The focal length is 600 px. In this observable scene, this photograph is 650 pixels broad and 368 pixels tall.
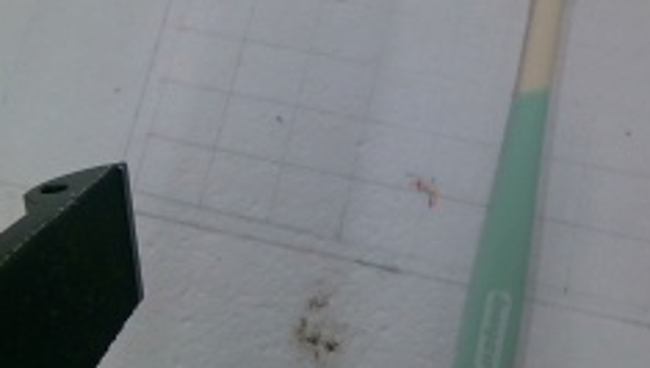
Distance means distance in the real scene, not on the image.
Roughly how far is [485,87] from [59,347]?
0.492ft

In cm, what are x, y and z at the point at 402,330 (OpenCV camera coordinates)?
(2.4, 4.5, 18.5)

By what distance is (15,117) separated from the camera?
0.217 m

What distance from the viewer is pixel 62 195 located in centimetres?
8.8

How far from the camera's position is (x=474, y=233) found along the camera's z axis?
18.6 cm

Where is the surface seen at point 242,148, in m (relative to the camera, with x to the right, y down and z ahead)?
(-0.027, -0.012, 0.202)

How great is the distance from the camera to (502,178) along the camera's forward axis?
18.6 cm

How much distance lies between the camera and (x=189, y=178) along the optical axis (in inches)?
7.99

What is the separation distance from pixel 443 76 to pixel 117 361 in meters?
0.138

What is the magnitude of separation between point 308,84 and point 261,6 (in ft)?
0.110

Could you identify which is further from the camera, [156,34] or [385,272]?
[156,34]

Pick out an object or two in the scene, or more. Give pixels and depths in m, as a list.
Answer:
- brush [518,197]: 0.184 m

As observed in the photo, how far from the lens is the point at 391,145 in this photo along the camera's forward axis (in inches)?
7.64

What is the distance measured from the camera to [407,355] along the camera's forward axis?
0.183 m

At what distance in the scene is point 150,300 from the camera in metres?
0.198

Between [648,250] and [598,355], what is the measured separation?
0.035m
